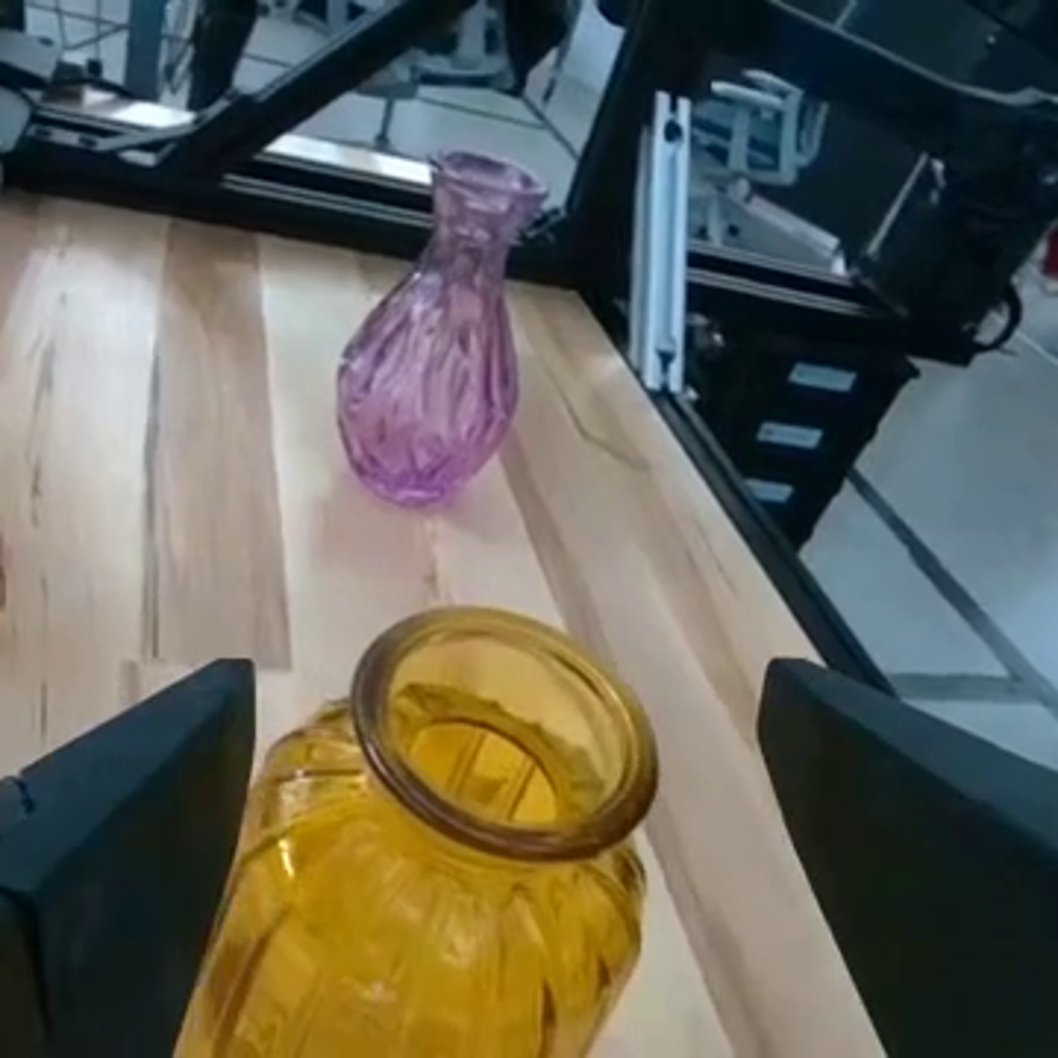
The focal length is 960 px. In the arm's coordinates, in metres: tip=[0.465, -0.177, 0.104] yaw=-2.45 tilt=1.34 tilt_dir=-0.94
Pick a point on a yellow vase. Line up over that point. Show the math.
Yellow vase: at (424, 936)
Where the gripper would land: (484, 794)
Gap right in the picture ≈ -0.006 m
Gap up in the picture ≈ -0.016 m
Picture right, in the arm's axes = (cos(yaw), sin(yaw)) = (cos(-2.45), sin(-2.45)) = (-0.770, -0.638)
Picture up, in the arm's axes = (-sin(yaw), cos(yaw)) = (0.638, -0.770)
Move = gap right × picture right + gap up × picture up = -0.006 × (-0.770, -0.638) + (-0.016) × (0.638, -0.770) = (-0.006, 0.016) m
Goal = tip + move = (0.465, -0.177) + (-0.006, 0.016) = (0.459, -0.161) m
Length of the move = √((-0.006)² + 0.016²) = 0.017 m
Already lined up (within 0.02 m)? 0.017 < 0.02, so yes
